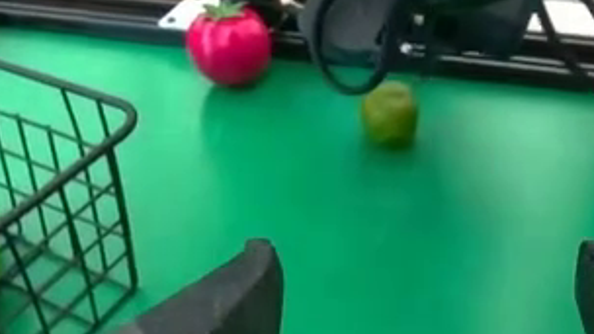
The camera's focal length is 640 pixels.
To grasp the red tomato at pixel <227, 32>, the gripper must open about 3 inches.
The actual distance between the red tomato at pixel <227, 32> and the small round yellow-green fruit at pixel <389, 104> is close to 6 inches.
